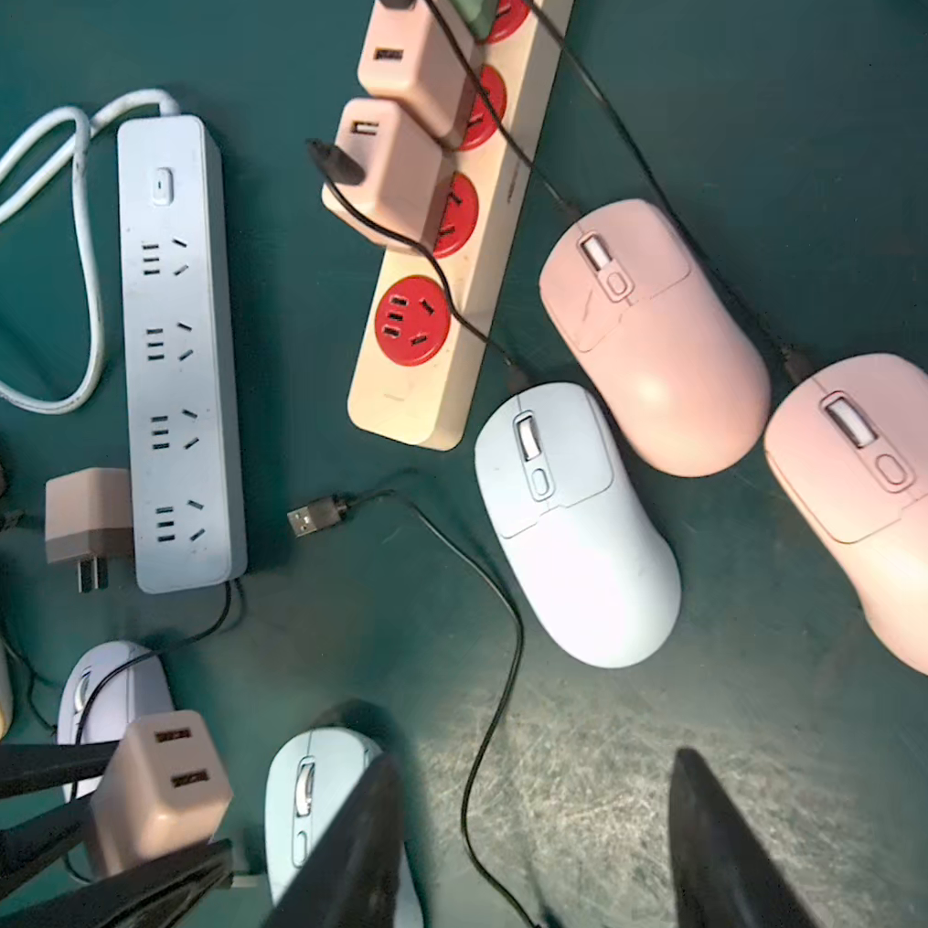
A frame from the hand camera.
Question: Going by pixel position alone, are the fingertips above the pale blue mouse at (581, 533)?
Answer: No.

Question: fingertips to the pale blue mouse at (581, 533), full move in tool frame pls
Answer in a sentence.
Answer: You'd move 1.7 cm right, 4.1 cm down and 13.3 cm forward.

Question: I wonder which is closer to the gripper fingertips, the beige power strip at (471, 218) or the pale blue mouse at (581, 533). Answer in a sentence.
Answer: That would be the pale blue mouse.

